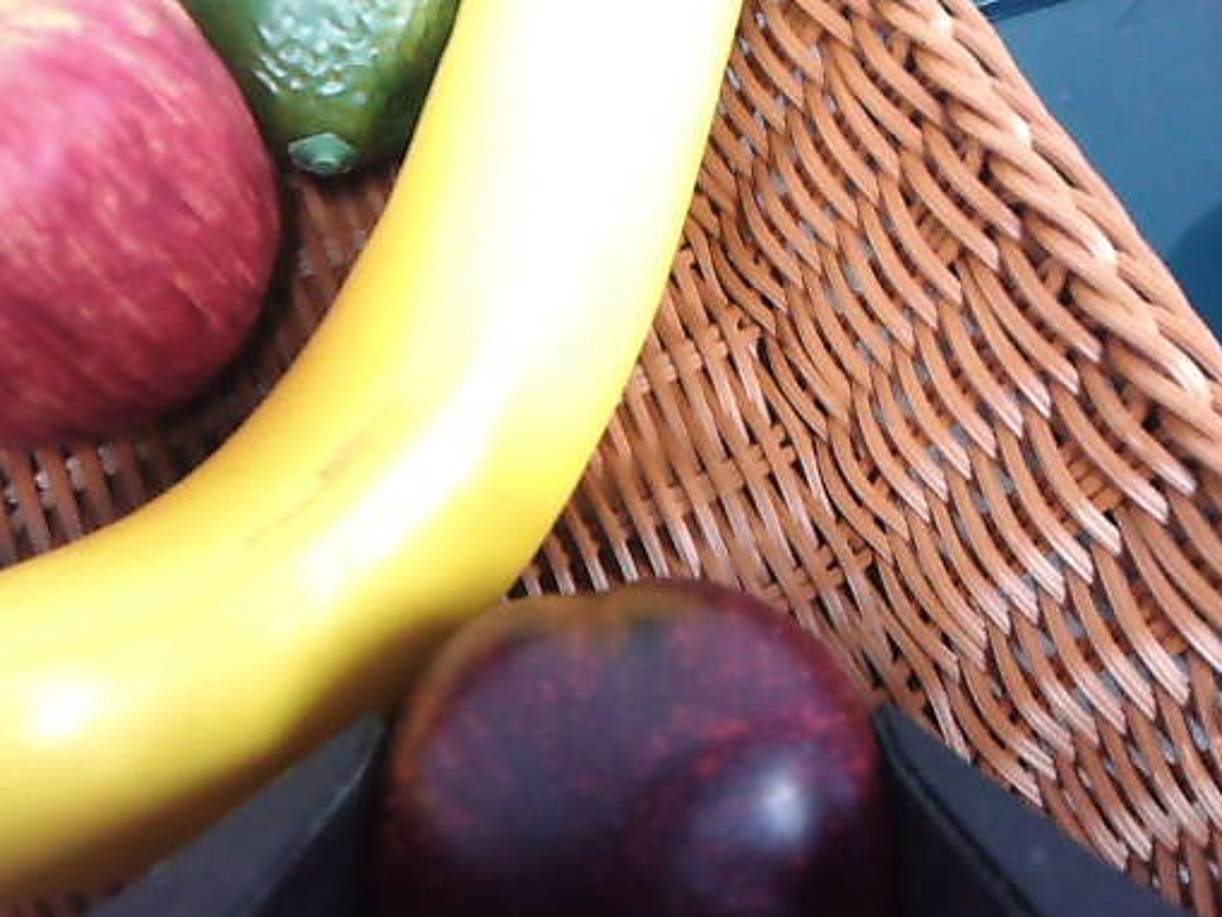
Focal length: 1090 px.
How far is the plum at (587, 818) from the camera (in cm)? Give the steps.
True size ≈ 4.9 cm
Opposite edges: (380, 818), (889, 818)
Size in the image = 889 − 380 = 509 px
Depth = focal length × true size / size in the image = 1090 × 4.9 / 509 = 10.5 cm
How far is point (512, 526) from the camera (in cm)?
14.4
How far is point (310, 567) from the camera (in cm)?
13.1
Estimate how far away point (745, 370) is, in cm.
19.4
